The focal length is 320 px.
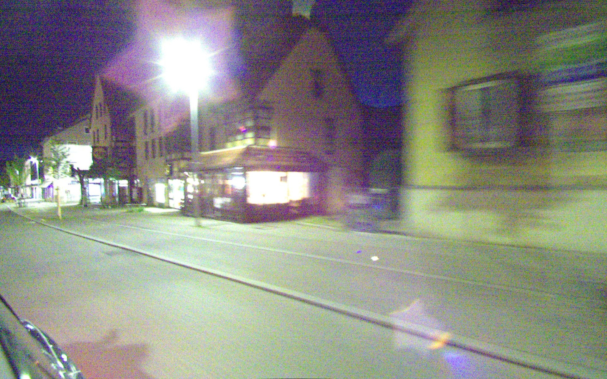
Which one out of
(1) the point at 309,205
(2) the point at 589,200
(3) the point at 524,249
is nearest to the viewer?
(2) the point at 589,200

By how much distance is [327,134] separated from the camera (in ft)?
67.1

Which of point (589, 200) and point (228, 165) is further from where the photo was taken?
point (228, 165)

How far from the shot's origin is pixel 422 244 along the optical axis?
7.62m

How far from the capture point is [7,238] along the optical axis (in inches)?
477

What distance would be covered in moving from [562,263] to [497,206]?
1.57m

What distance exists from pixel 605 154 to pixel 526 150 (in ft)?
3.93

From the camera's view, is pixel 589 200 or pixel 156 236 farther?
pixel 156 236

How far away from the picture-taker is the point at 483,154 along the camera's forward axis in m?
7.04

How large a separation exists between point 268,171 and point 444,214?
8166 millimetres

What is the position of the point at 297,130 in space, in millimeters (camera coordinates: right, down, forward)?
(-64, -3240, 18082)

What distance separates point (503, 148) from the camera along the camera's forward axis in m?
6.90

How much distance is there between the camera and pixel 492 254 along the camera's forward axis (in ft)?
21.3

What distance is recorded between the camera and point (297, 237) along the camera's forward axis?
9589mm

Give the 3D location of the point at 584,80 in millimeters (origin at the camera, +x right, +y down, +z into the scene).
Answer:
(3286, -1208, 3624)

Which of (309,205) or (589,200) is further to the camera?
(309,205)

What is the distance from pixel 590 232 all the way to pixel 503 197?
151 centimetres

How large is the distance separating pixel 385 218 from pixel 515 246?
5510mm

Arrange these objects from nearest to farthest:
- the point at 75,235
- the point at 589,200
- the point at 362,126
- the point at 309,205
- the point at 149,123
1. the point at 589,200
2. the point at 75,235
3. the point at 309,205
4. the point at 362,126
5. the point at 149,123

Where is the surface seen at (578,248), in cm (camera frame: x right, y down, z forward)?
(535, 112, 603)

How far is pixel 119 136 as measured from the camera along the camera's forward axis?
35983 mm

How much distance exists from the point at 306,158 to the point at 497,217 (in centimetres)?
1071

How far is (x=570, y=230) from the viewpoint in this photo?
20.0 ft
